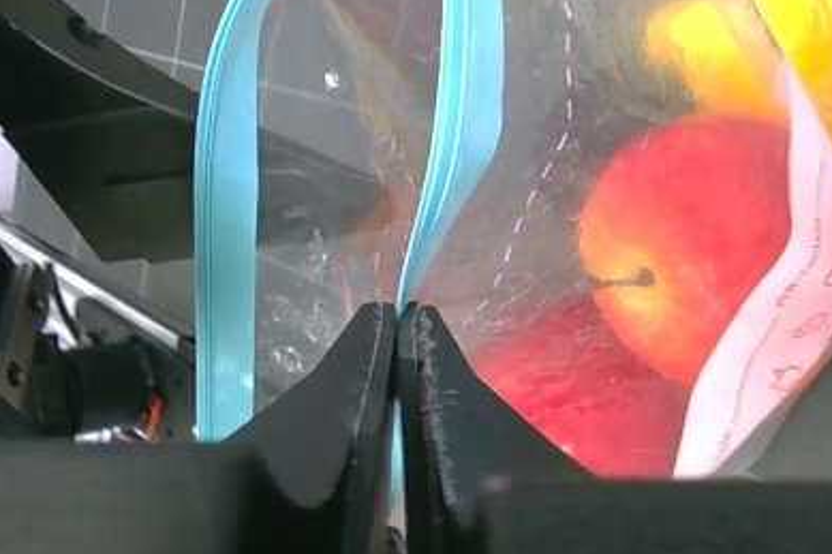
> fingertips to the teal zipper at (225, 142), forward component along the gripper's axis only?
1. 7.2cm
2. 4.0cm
2.
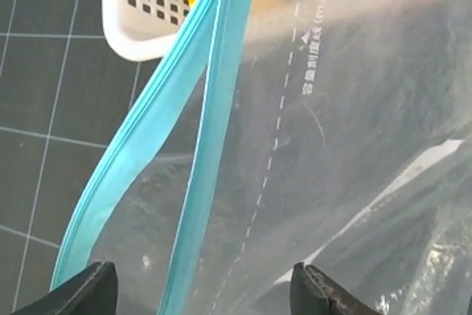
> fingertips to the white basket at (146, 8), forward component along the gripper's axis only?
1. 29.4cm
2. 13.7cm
1.
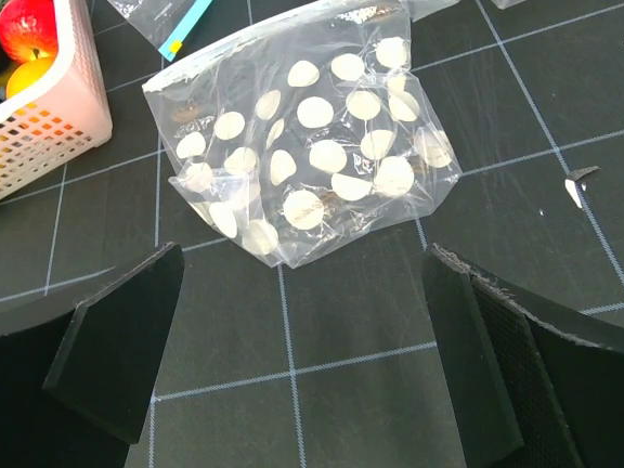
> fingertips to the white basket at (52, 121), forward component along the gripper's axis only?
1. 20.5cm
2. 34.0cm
1.
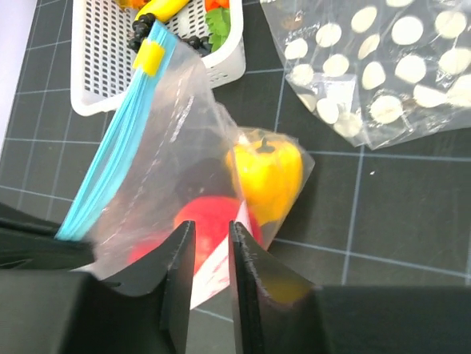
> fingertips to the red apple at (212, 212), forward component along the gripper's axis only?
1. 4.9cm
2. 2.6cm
1.
